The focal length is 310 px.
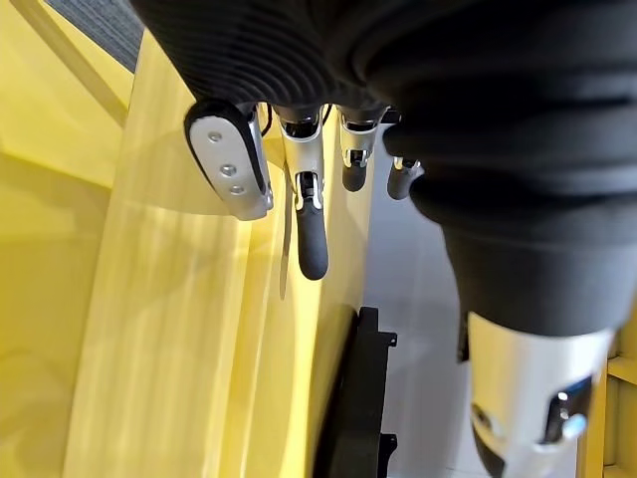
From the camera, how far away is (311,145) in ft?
0.397

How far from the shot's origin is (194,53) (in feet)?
0.220

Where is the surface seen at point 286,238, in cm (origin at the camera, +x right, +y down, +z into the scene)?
(-2.0, -0.9, 16.0)

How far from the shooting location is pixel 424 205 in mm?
62

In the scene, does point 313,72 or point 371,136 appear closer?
point 313,72

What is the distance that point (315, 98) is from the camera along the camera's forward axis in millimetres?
79

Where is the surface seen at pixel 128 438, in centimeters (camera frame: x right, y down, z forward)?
(-7.6, 7.0, 12.1)

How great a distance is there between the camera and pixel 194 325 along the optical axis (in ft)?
0.408

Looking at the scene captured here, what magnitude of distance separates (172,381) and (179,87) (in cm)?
12.0

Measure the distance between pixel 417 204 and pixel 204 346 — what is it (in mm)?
101

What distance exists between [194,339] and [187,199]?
0.056 m

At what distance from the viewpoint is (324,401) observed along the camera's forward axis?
27.0cm

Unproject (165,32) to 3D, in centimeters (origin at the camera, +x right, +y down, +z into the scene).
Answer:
(-3.2, -4.5, 6.3)

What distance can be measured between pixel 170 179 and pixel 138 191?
14mm

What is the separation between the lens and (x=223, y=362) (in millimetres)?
125

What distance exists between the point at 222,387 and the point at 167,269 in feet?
0.172

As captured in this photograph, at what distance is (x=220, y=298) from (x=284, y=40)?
94mm

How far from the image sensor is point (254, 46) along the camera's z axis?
6.4 cm

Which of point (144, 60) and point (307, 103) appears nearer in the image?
point (307, 103)

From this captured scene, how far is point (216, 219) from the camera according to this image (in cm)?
12.8
